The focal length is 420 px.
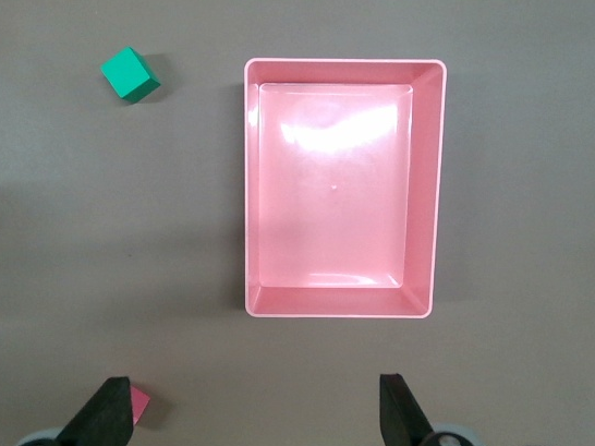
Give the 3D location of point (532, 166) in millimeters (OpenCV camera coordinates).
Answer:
(343, -83, 625)

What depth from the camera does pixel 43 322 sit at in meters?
0.65

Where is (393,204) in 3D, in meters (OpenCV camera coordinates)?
(0.142, -0.027, 0.628)

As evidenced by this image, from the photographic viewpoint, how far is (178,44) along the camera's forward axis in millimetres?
587

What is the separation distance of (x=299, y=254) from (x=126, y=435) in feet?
1.64

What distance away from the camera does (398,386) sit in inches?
5.37

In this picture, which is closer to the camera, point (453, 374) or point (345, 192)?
point (345, 192)

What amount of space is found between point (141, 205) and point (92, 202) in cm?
7.4

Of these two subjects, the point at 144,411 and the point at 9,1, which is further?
the point at 144,411

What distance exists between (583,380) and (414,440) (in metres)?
0.73

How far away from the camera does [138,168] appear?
0.61m

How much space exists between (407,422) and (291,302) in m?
0.48

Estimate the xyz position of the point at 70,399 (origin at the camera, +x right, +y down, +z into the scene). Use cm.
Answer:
(-37.1, 28.8, 66.7)

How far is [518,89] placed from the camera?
0.61 m

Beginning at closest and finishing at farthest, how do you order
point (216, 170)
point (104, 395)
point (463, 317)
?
point (104, 395), point (216, 170), point (463, 317)

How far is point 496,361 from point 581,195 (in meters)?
0.28

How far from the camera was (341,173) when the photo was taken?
0.62m

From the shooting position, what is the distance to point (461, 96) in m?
0.61

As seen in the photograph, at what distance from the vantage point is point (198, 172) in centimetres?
61.6

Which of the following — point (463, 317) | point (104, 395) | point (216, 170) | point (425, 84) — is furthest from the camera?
point (463, 317)

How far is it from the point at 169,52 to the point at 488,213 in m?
0.52

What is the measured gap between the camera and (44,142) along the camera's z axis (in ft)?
1.98

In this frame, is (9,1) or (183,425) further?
(183,425)
